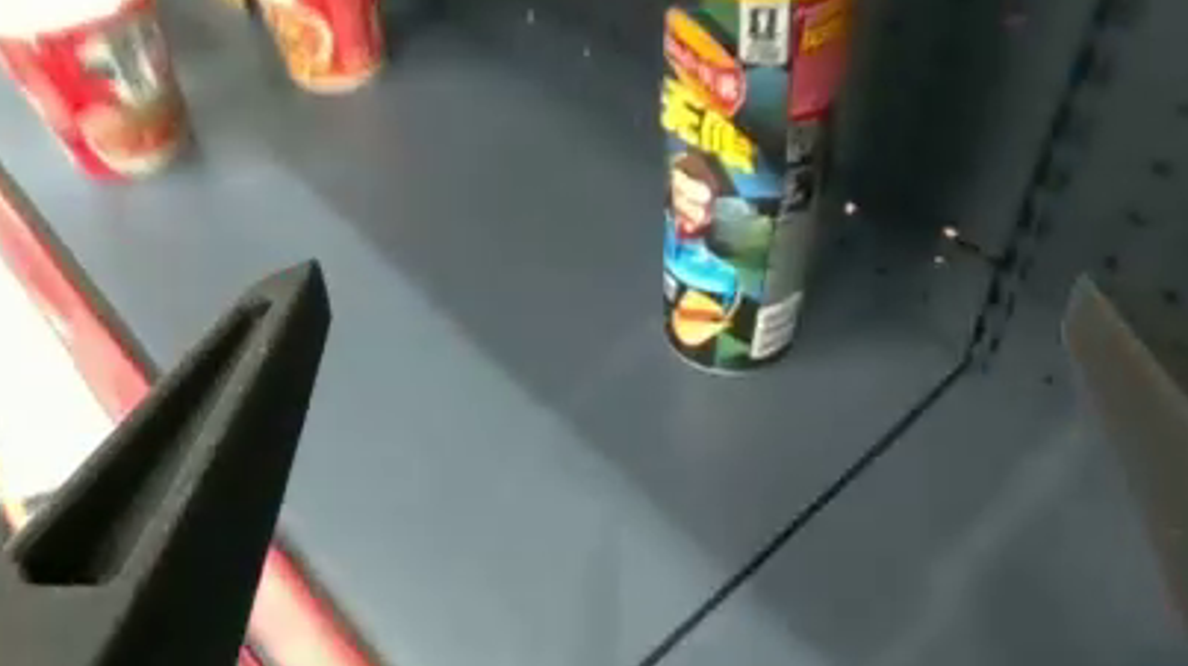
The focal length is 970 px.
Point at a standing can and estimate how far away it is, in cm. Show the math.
Location: (741, 122)
Edges: (661, 119), (832, 119)
Size in pixels = 832 − 661 = 171 px
True size ≈ 6.7 cm
Distance = focal length × true size / size in pixels = 970 × 6.7 / 171 = 38.0 cm
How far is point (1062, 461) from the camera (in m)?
0.441
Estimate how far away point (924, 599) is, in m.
0.395
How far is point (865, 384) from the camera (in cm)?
46.7
